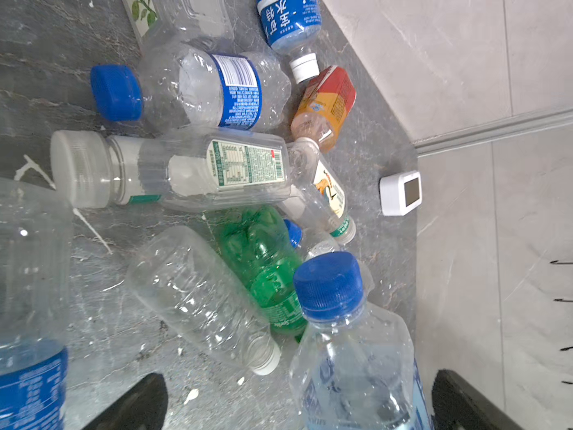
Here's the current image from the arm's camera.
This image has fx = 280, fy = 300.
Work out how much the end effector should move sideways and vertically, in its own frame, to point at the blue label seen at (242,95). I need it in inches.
left by 1.7; up by 3.2

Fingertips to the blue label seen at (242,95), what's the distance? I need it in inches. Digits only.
8.0

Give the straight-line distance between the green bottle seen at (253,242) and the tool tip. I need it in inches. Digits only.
5.8

